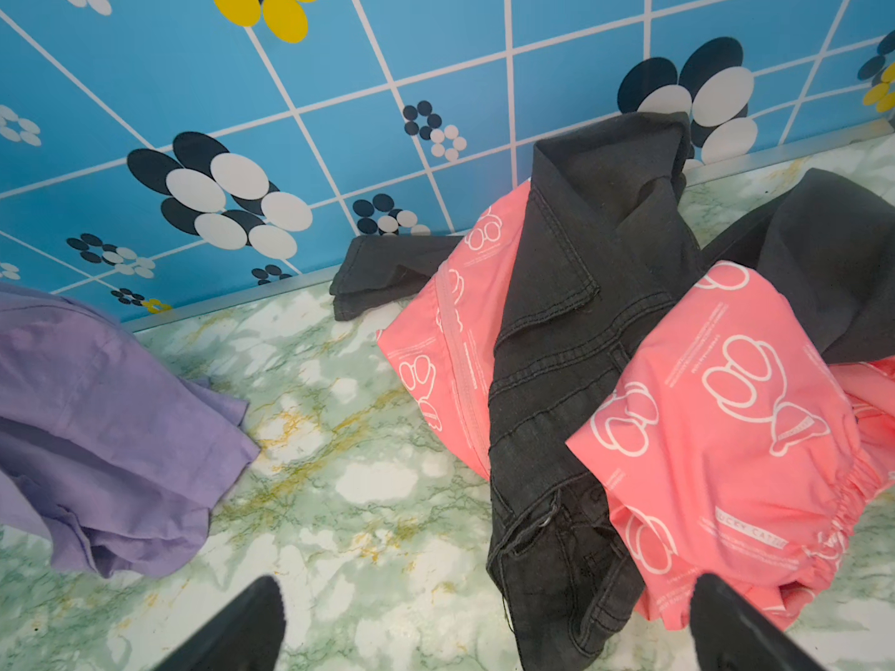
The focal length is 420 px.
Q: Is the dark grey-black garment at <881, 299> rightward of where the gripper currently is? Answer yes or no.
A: yes
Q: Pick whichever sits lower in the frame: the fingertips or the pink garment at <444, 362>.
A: the fingertips
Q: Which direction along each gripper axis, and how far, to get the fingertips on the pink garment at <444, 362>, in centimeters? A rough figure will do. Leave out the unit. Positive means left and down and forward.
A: (3, 8, 27)
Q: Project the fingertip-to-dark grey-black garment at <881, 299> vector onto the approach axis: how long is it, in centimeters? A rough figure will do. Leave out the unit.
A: 19
